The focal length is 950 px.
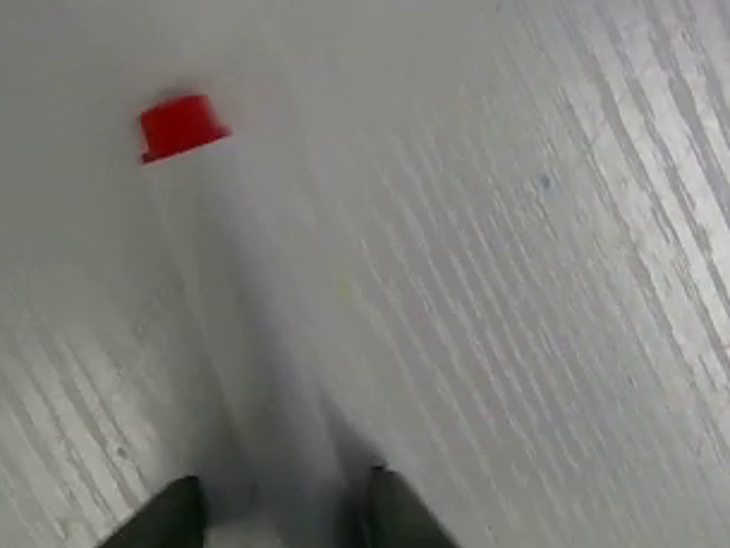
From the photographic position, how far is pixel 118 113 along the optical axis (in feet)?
0.44

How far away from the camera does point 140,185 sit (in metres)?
0.14

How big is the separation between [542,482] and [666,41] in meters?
0.07

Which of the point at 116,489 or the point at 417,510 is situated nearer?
the point at 417,510

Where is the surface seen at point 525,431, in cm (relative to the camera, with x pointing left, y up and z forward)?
(-2.5, -2.5, 14.6)

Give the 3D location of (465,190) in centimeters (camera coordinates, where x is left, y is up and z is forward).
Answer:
(-1.4, 1.2, 13.9)

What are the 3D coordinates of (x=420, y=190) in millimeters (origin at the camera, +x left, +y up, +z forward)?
(-8, 12, 139)

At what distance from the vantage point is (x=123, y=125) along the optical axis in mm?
136

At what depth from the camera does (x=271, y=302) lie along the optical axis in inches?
5.56

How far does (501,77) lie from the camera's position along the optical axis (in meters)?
0.14

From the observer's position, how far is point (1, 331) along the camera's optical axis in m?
0.14

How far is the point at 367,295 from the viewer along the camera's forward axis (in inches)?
5.57

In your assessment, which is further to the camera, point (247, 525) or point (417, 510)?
point (247, 525)

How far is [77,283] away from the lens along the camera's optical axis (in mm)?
140

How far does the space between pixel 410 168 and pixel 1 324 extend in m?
0.07

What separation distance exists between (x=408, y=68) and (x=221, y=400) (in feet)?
0.18

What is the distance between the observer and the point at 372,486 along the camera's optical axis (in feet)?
0.45

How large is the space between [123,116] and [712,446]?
10.2 centimetres

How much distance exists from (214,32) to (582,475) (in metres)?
0.09
